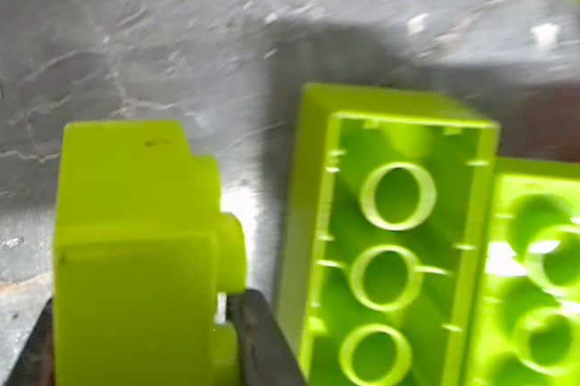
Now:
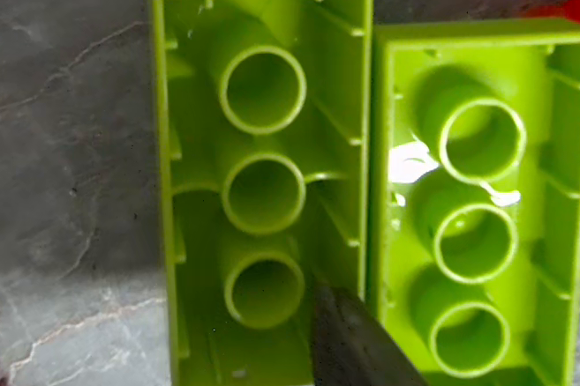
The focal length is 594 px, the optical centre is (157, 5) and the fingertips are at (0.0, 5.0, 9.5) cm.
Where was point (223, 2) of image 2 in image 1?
[380, 126]
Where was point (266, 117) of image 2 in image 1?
[393, 217]
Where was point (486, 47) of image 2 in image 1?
[574, 187]
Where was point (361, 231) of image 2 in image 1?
[462, 319]
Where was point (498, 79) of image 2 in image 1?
[579, 212]
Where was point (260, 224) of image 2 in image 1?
[379, 302]
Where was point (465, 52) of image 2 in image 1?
[556, 188]
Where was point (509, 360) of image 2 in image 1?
out of view
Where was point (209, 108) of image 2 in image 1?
[348, 203]
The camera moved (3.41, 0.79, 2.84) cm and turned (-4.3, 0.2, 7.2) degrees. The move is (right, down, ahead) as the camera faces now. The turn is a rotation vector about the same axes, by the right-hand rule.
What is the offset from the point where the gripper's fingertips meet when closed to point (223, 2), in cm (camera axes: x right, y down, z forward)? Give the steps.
Same point in image 1: (380, 126)
Lens distortion: small
Without the rotation = (380, 126) rotated by (4.3, -0.2, -7.2) degrees = (386, 52)
Shift in x = 386 - 223 = 163 px
Pixels from centre = 386 - 157 = 229 px
Depth = (focal length * move right - pixels from centre * move ahead) / shift = (594 * 3.41 - 229 * 2.84) / 163 = (2025.54 - 650.36) / 163 = 1375.18 / 163 = 8.4 cm
Right of the camera = (x - centre x) * depth / focal length = (223 - 157) * 8.4 / 594 = 0.9 cm
Down from the camera = (y - centre y) * depth / focal length = (2 - 5) * 8.4 / 594 = 0.0 cm
Offset = (right, down, depth) - fingertips = (0.9, 0.0, 8.4) - (0.0, 5.0, 9.5) = (0.9, -5.0, -1.1) cm
Is that point where the fingertips would close? no
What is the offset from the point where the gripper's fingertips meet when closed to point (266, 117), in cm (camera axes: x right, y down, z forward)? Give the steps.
Same point in image 1: (393, 217)
Lens distortion: small
Without the rotation = (393, 217) rotated by (4.3, -0.2, -7.2) degrees = (407, 138)
Shift in x = 407 - 266 = 141 px
Pixels from centre = 407 - 157 = 250 px
Depth = (focal length * move right - pixels from centre * move ahead) / shift = (594 * 3.41 - 250 * 2.84) / 141 = (2025.54 - 710) / 141 = 1315.54 / 141 = 9.3 cm
Right of the camera = (x - centre x) * depth / focal length = (266 - 157) * 9.3 / 594 = 1.7 cm
Down from the camera = (y - centre y) * depth / focal length = (117 - 5) * 9.3 / 594 = 1.8 cm
Offset = (right, down, depth) - fingertips = (1.7, 1.8, 9.3) - (0.0, 5.0, 9.5) = (1.7, -3.2, -0.2) cm
Is that point where the fingertips would close? no
